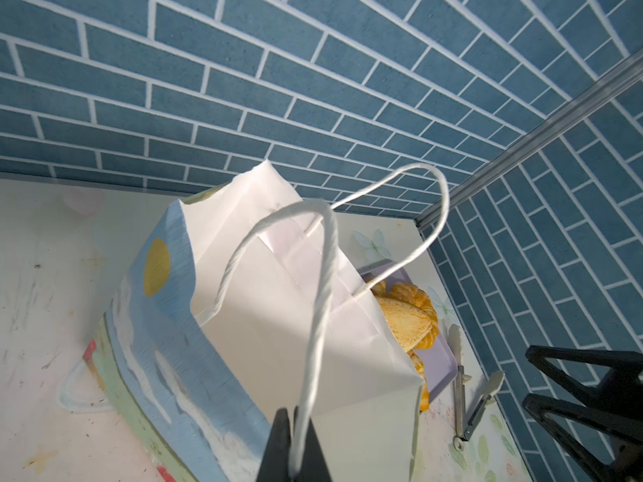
The spot at 487,396 is at a depth of 0.640 m.
The 3D distance between the spot at 403,74 and the spot at 378,193 comes to 0.295 m.
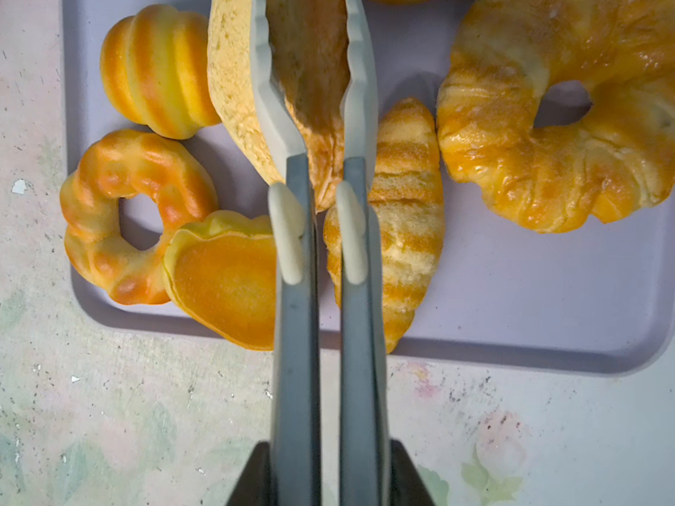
The spot at 587,431 is at a depth of 0.269 m.
The 3D distance between the spot at 587,431 and the spot at 418,477 comes to 0.244 m.
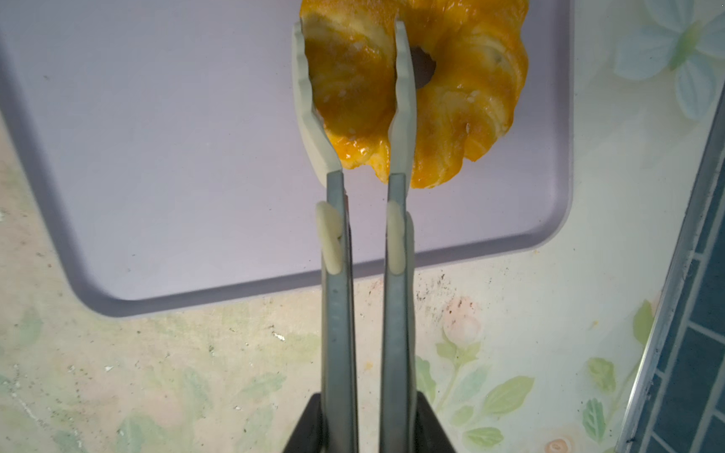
The spot at 57,245 is at a depth of 0.208 m.
The 3D distance between the spot at 538,58 and the spot at 573,56 comes to 0.021 m.
